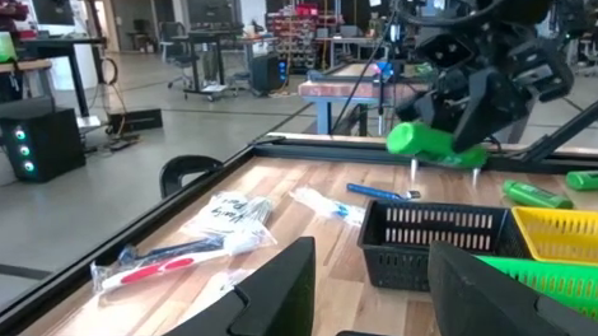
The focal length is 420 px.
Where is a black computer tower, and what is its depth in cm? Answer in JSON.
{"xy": [41, 138], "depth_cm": 282.1}
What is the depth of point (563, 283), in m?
0.330
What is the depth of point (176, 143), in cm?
363.3
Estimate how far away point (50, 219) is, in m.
2.322
